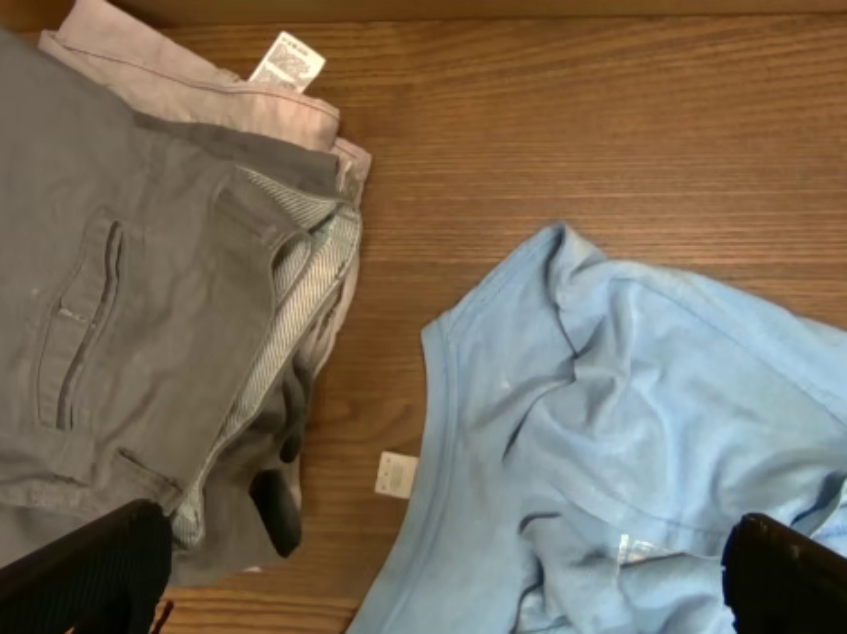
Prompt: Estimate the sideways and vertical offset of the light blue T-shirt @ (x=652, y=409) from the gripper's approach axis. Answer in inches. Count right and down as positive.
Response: (4.8, 5.1)

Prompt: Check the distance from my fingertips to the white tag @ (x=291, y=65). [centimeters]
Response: 38.1

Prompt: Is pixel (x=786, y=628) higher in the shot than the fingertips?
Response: no

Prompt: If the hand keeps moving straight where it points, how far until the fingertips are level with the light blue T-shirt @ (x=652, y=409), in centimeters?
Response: 22.6

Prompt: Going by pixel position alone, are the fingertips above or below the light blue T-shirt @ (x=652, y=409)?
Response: below

